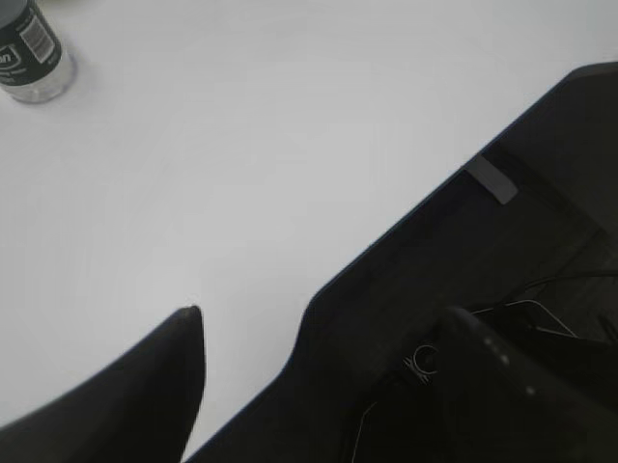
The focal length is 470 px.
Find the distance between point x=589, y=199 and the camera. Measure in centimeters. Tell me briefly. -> Somewhere near 108.0 cm.
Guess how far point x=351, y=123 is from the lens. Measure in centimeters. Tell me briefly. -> Roughly 38.3 cm from the viewpoint.
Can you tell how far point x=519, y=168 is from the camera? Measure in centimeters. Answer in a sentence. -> That's 112.4 cm.
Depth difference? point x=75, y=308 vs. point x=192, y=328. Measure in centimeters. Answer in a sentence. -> My estimate is 21.2 cm.
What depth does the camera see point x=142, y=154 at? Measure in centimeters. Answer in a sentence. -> I'd estimate 37.1 cm.
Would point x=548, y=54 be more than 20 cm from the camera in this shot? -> Yep
